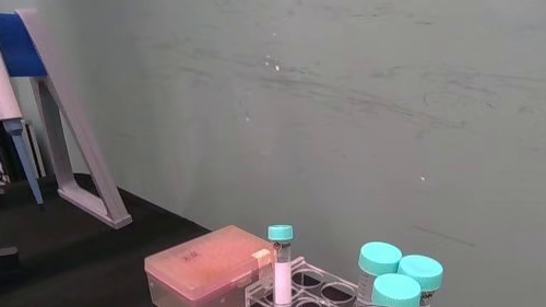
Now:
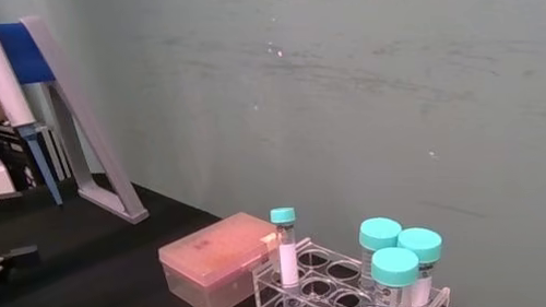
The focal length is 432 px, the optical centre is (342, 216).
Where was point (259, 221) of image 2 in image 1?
[250, 236]
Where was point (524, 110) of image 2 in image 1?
[517, 144]
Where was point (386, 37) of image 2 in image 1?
[385, 61]
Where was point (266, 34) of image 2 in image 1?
[265, 47]
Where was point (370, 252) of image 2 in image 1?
[369, 277]
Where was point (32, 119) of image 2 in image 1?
[19, 114]
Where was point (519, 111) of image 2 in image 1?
[512, 144]
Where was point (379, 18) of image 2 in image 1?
[380, 42]
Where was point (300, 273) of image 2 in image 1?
[293, 293]
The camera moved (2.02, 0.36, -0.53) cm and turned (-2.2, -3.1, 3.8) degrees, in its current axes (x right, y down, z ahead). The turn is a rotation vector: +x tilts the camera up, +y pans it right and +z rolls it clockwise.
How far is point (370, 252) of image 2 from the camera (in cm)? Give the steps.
Same point in image 1: (369, 277)
Lens distortion: small
Corrected for the turn = (369, 277) rotated by (2.2, 3.1, -3.8) degrees = (396, 258)
Disparity in x = 396 - 370 = 26 px
Pixels from centre = 396 - 342 = 54 px
Depth = (focal length × move right - pixels from centre × move ahead) / disparity = (432 × 2.02 - 54 × (-0.53)) / 26 = (872.64 - (-28.62)) / 26 = 901.26 / 26 = 34.7 cm
